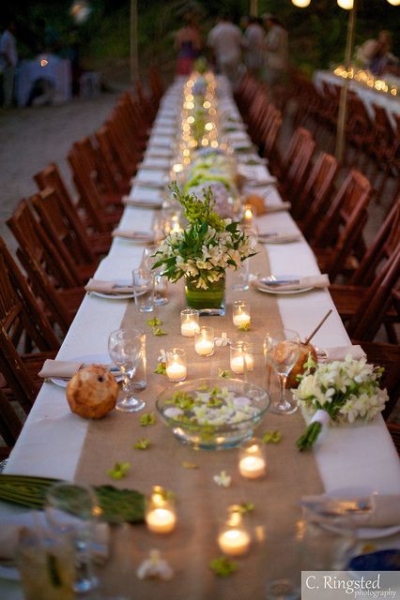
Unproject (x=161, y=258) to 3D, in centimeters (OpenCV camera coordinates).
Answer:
(-13, -14, 265)

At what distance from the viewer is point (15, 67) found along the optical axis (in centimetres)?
1578

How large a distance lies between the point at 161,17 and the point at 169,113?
14997 millimetres

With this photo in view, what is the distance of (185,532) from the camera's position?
153cm

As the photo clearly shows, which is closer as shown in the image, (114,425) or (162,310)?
(114,425)

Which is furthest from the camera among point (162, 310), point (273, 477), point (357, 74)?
point (357, 74)

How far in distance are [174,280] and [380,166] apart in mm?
7261

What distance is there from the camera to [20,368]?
9.06 feet

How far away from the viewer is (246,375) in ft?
7.24

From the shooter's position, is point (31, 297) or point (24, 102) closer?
point (31, 297)

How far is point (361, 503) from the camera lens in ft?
5.20

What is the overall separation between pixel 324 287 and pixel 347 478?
134cm

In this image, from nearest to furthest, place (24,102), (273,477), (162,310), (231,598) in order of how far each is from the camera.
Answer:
(231,598), (273,477), (162,310), (24,102)

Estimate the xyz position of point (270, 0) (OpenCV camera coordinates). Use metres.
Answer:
(2.14, -9.05, 23.27)

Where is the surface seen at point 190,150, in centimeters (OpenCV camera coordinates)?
(-7, -107, 550)

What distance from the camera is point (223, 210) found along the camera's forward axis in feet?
11.6

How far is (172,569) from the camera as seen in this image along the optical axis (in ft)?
4.67

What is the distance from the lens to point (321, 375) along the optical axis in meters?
1.97

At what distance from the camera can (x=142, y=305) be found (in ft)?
9.37

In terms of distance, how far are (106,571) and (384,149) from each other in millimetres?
7901

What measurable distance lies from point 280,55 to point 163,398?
49.2 feet

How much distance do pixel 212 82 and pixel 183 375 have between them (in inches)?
365

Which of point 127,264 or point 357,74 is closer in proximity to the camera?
point 127,264
